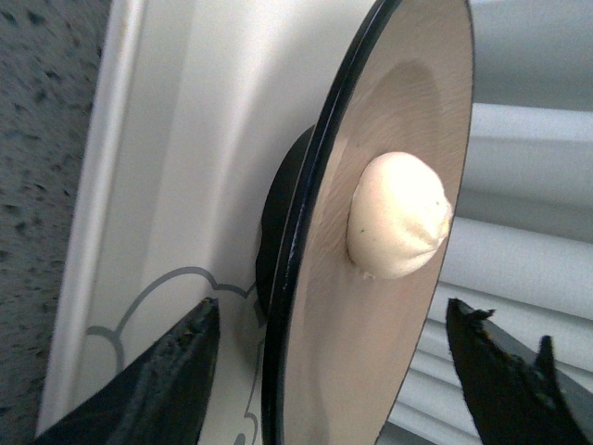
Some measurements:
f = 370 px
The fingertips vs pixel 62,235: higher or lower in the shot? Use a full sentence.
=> In the shot, the fingertips appear lower than pixel 62,235.
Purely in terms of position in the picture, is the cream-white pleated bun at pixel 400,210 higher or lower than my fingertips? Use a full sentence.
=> In the picture, the cream-white pleated bun at pixel 400,210 appears higher than the fingertips.
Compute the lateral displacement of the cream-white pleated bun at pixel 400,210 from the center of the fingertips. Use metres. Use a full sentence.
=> Relative to the jaws, the side-to-side position of the cream-white pleated bun at pixel 400,210 is 0.034 metres to the right.
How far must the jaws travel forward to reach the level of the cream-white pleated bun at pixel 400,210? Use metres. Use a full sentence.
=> Moving straight along its axis, the tool tip reaches the level of the cream-white pleated bun at pixel 400,210 after 0.056 metres.
